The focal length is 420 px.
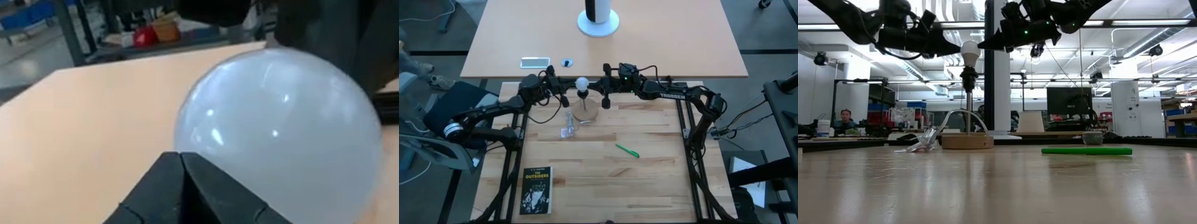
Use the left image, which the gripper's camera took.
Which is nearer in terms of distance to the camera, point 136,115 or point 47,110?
point 136,115

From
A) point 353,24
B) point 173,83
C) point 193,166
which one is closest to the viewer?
point 193,166

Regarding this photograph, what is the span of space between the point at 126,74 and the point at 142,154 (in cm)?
46.8

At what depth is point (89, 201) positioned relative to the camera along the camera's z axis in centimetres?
60.5

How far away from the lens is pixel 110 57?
2.699 meters

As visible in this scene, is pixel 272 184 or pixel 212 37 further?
pixel 212 37

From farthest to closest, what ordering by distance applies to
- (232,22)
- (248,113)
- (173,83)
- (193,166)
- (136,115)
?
1. (173,83)
2. (136,115)
3. (232,22)
4. (248,113)
5. (193,166)

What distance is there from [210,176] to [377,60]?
8.9 cm

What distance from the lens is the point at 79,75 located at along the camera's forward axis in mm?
1237

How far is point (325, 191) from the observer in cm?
11.5

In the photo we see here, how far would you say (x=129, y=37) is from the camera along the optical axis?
2853 mm

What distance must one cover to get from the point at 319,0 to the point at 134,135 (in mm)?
639

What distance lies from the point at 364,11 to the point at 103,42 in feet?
9.836

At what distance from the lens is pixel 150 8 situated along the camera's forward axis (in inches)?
118.51

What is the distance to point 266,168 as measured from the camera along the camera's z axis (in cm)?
11.3

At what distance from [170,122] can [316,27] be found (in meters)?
0.641

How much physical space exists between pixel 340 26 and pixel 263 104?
56 mm

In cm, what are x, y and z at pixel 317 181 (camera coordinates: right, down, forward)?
(3.0, 1.8, 11.5)

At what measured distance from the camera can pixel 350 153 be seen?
117 mm

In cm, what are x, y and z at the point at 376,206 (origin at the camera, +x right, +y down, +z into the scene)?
(19.0, 10.3, 48.9)

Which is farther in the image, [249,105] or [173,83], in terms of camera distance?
[173,83]

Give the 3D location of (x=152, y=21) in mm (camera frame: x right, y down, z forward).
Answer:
(-349, -660, 3013)

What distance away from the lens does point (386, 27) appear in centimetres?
15.3
